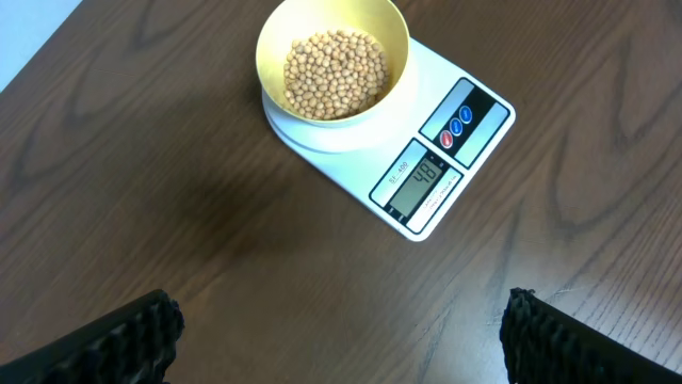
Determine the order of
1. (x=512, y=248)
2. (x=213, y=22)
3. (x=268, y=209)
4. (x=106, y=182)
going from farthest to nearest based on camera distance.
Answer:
(x=213, y=22)
(x=106, y=182)
(x=268, y=209)
(x=512, y=248)

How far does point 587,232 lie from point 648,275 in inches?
2.18

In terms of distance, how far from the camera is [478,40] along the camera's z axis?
341mm

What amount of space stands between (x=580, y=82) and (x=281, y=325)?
354 mm

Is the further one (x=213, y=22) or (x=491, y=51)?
(x=213, y=22)

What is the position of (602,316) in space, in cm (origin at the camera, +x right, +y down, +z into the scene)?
(21.1, 10.1, 27.8)

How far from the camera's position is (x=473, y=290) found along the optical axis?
0.962ft

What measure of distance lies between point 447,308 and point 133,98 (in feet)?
1.252

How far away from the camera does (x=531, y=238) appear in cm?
29.7

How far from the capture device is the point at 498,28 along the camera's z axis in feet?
1.121

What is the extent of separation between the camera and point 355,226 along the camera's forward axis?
1.036ft

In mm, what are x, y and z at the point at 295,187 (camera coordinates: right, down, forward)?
(-45, -5, 330)

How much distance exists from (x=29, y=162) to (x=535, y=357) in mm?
487

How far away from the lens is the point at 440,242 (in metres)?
0.304

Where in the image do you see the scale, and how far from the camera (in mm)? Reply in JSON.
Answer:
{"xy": [448, 139], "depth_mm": 305}

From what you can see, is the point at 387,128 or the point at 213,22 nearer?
the point at 387,128

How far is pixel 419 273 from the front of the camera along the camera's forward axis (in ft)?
0.987

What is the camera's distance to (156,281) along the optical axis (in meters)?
0.326
